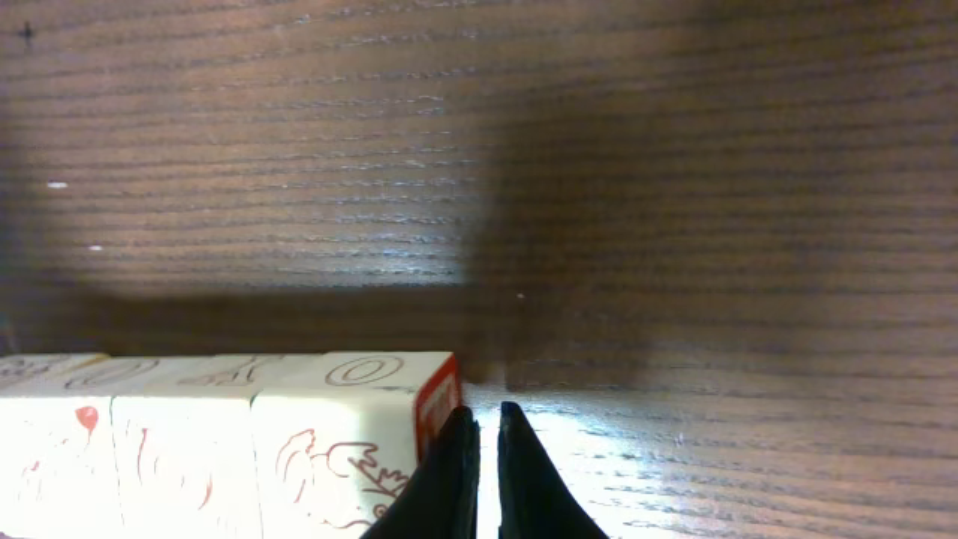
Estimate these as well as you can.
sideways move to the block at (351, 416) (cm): 2.0 left
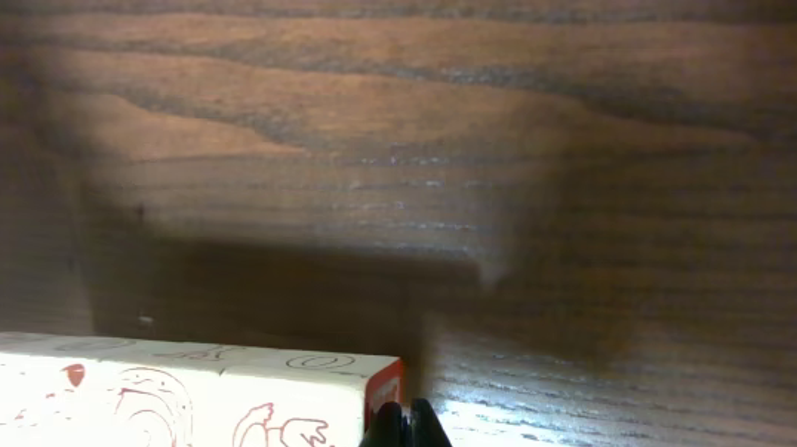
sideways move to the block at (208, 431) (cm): 3.4 left
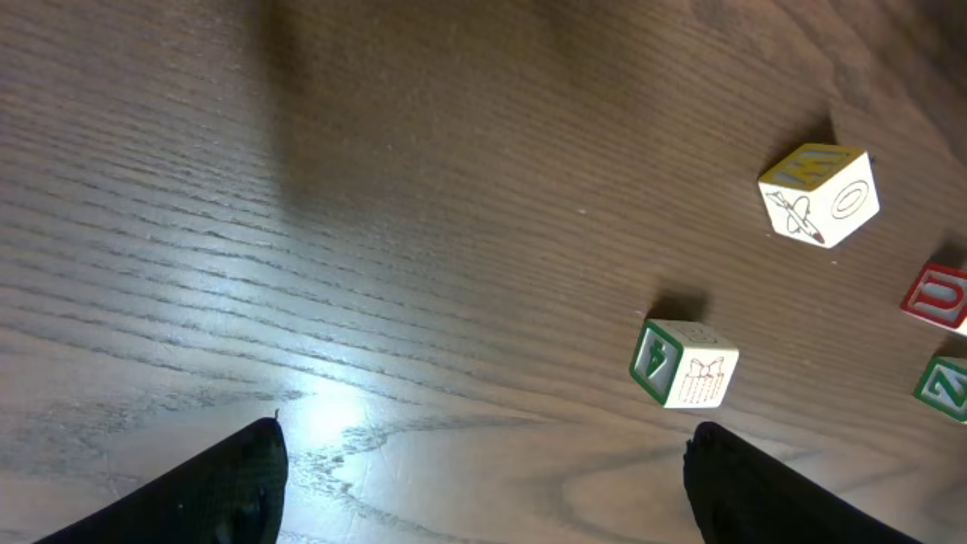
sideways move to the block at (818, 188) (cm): 13.2 right
